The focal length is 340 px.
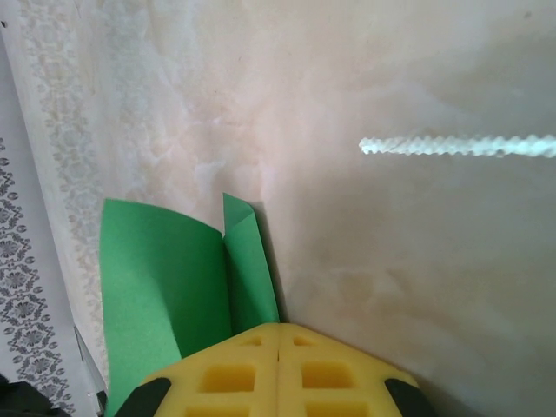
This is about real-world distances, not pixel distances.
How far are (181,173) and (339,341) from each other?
0.268 feet

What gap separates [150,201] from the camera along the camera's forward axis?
0.158 meters

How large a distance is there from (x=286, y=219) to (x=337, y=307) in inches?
0.95

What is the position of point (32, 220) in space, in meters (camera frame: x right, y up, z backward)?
(-0.434, -0.014, -0.596)

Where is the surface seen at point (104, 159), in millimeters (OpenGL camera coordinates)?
(-106, 32, -208)

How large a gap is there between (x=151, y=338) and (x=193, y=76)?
0.077 m

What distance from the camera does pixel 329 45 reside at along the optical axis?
64mm

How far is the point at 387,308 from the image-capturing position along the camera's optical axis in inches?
2.61

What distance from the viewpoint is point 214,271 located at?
0.327 ft

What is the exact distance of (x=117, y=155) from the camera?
7.29 inches

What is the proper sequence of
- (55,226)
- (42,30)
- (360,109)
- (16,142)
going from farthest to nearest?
(16,142)
(55,226)
(42,30)
(360,109)

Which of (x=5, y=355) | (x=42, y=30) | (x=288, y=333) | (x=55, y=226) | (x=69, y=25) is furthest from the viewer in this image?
(x=5, y=355)

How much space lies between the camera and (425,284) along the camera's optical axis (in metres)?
0.059

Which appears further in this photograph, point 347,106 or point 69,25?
point 69,25

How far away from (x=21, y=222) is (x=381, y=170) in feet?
2.312

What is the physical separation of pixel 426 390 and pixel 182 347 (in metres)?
0.058

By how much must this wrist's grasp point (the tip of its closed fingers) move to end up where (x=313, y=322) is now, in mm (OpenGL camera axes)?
(8, 8, 9)

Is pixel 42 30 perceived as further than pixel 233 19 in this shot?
Yes

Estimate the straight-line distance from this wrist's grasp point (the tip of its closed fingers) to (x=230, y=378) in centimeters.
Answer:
2.4

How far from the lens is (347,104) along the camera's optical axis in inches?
2.51

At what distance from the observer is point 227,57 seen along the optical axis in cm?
9.0

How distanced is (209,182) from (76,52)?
0.167 meters

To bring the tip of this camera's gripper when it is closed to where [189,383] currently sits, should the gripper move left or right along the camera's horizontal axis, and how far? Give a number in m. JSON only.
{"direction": "left", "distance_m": 0.017}

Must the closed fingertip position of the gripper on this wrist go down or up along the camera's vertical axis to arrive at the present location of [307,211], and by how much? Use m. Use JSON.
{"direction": "up", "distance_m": 0.035}

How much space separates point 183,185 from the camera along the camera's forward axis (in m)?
0.127

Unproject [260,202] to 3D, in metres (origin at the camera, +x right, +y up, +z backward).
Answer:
(-0.005, 0.003, -0.092)
